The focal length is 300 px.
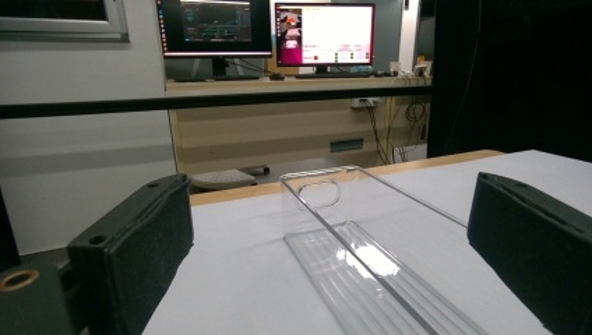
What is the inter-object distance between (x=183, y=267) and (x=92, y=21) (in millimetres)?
1236

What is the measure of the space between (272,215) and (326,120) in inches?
51.63

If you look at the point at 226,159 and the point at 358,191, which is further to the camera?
the point at 226,159

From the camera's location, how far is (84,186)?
1290mm

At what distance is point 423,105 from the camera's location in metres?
1.869

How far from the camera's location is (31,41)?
1087 millimetres

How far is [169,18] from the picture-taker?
159.1 centimetres

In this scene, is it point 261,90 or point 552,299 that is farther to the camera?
point 261,90

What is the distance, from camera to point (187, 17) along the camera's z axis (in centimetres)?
161.7

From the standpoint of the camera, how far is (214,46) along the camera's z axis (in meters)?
1.706

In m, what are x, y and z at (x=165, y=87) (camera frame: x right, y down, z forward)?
(-0.562, -0.344, 1.301)

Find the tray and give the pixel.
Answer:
(377, 267)

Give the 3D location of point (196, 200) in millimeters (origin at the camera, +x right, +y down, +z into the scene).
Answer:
(-157, 53, 477)

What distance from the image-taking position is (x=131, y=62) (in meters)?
1.218

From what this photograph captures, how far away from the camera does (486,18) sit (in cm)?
139.9

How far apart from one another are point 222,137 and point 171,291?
126.7 centimetres

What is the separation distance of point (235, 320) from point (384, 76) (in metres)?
1.858

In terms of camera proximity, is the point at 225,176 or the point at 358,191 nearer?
the point at 358,191
